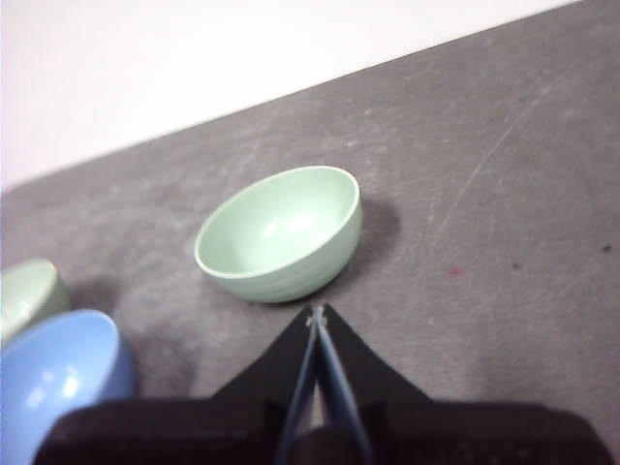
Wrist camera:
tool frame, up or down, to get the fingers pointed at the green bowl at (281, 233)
Down
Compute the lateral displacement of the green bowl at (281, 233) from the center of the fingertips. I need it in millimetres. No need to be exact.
Left: 32 mm
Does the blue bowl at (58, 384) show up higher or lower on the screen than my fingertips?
Lower
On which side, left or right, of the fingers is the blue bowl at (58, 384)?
Left
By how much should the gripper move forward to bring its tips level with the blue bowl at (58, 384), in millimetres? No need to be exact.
155 mm
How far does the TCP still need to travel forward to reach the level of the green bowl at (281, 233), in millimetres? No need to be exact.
246 mm
